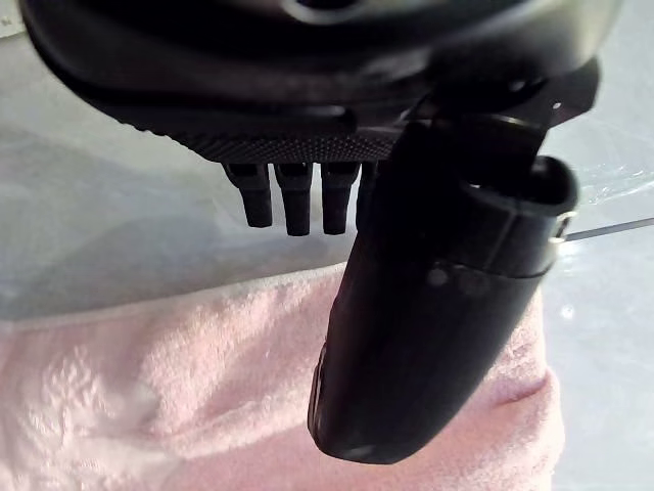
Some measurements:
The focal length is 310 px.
how far behind the spot at (86,448), depth-wise, is the spot at (65,174) (cm)? Just the number.
=> 3.6
Does the spot at (201,250) fall at a range of less than 10 cm from the camera? Return a boolean.
=> false
Less than 8.6 cm from the camera: is that where the spot at (498,301) is? Return a boolean.
=> true
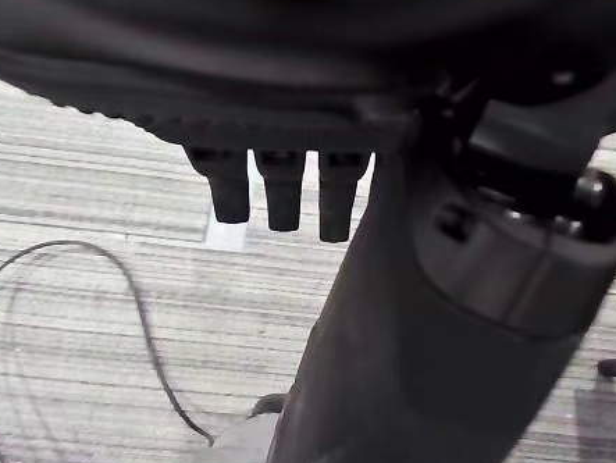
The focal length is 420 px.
Does the spot at (28,324) fall at a range of less than 100 cm from the camera? Return a boolean.
=> true
Less than 10 cm from the camera: is that where the spot at (367,302) is? Return a boolean.
=> true
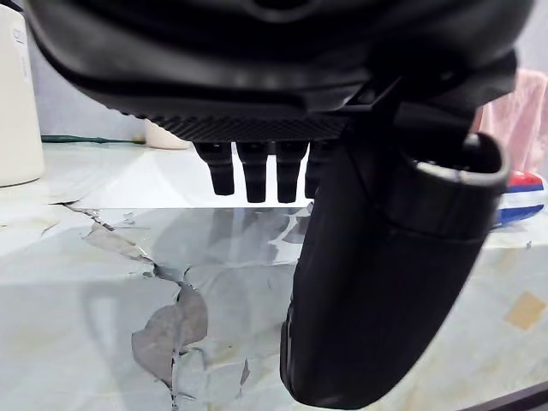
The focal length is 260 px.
Does the spot at (256,287) fall at a range of less than 8 cm from the camera? Return a boolean.
=> false
Less than 6 cm from the camera: is that where the spot at (62,262) is? Return a boolean.
=> false
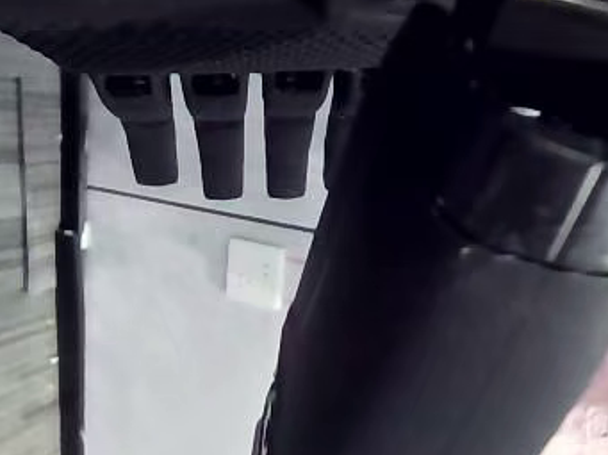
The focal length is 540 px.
Does the spot at (476,298) fall at a range of less than 2.2 cm from the camera? Return a boolean.
=> false
Less than 61 cm from the camera: is that where the spot at (38,388) is? Return a boolean.
=> false
